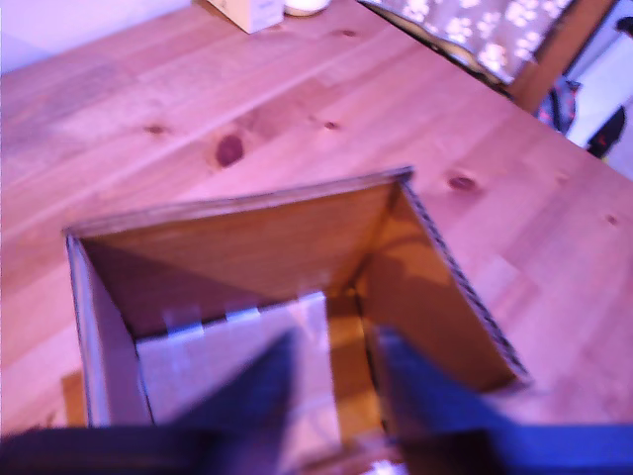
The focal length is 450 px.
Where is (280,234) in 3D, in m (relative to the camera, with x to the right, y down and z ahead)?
(-0.019, -0.004, 0.216)

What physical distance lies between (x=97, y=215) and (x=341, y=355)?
0.766ft

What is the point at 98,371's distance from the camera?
0.15 meters

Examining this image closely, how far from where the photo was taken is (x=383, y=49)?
0.55 meters

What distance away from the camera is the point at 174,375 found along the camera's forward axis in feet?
0.87

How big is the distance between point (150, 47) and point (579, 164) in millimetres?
481

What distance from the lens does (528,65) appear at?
542 mm

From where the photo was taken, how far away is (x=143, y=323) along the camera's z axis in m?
0.25

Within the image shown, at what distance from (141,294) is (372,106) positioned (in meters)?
0.35

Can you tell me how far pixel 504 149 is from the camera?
18.95 inches

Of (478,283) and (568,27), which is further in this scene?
(568,27)

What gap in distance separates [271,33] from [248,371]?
51.4cm

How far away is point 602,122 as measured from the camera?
42.16 inches

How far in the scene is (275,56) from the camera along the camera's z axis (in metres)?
0.51

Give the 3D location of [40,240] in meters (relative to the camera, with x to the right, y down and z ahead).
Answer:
(-0.218, 0.000, 0.351)

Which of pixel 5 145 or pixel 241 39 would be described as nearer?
pixel 5 145

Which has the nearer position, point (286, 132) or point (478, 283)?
point (478, 283)
